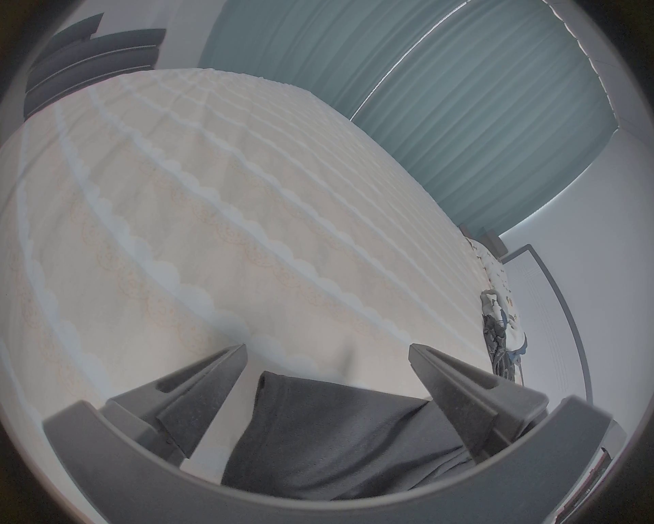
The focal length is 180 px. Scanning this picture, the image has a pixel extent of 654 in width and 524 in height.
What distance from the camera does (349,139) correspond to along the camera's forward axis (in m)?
0.546

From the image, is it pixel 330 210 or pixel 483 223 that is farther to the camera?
pixel 483 223

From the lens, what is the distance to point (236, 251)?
132mm

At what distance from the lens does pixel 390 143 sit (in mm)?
1174

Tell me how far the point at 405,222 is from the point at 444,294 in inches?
7.43

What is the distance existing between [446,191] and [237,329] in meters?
1.742

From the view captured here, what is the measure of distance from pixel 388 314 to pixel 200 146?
0.301m

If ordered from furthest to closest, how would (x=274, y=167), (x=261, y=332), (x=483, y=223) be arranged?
(x=483, y=223), (x=274, y=167), (x=261, y=332)

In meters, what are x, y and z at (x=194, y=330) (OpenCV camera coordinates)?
(-0.081, 0.042, 0.089)

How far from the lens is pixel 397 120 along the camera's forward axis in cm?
104.2

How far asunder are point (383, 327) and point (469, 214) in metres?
1.818

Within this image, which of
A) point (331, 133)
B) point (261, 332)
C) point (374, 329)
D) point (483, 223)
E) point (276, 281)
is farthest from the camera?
point (483, 223)

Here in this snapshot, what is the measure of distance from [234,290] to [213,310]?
0.021 m

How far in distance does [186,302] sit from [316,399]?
4.24 inches

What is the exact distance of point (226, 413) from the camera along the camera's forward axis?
0.074 meters

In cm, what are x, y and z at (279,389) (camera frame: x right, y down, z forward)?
(-3.0, 8.2, 9.6)

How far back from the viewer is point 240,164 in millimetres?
182

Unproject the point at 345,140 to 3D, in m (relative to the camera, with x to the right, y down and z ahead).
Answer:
(0.063, -0.396, 0.506)

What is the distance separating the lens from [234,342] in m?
0.100

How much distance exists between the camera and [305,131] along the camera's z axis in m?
0.352

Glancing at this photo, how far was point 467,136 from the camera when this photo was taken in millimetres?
937

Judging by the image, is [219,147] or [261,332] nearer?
[261,332]
